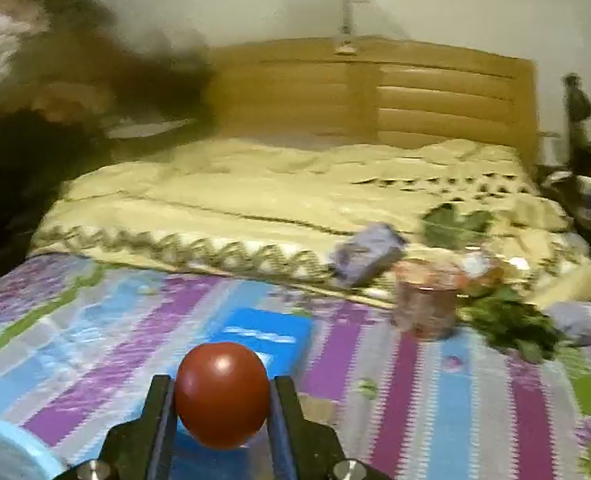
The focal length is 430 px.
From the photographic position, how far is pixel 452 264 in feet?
2.458

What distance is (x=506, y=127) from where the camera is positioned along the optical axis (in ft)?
5.150

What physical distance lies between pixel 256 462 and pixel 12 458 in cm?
27.2

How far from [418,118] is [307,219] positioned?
923 millimetres

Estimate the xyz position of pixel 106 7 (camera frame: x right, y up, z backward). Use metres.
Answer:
(-0.932, 1.287, -1.872)

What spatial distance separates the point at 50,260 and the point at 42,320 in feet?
1.012

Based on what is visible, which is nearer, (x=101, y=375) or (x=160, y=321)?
(x=101, y=375)

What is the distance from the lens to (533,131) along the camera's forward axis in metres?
1.541

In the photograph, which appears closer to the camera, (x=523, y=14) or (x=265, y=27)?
(x=523, y=14)

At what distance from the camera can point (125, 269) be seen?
2.936 ft

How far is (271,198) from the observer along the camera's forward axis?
1.113 meters

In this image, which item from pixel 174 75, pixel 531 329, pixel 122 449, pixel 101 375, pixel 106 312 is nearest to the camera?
pixel 122 449

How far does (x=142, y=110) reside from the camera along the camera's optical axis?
1.662 metres

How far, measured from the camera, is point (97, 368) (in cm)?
58.1

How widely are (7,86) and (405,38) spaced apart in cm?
153.6

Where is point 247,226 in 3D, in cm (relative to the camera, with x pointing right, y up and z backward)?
(-10.8, 3.1, -95.1)

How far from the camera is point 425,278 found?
2.235 feet

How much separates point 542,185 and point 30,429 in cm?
164.7

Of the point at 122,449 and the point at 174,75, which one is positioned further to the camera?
the point at 174,75

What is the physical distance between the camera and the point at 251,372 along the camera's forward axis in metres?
0.108

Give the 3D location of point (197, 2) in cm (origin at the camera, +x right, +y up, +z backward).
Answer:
(-40.9, 115.3, -177.7)

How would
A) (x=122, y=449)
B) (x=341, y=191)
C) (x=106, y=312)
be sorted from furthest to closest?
(x=341, y=191) → (x=106, y=312) → (x=122, y=449)

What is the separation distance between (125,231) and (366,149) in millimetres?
849
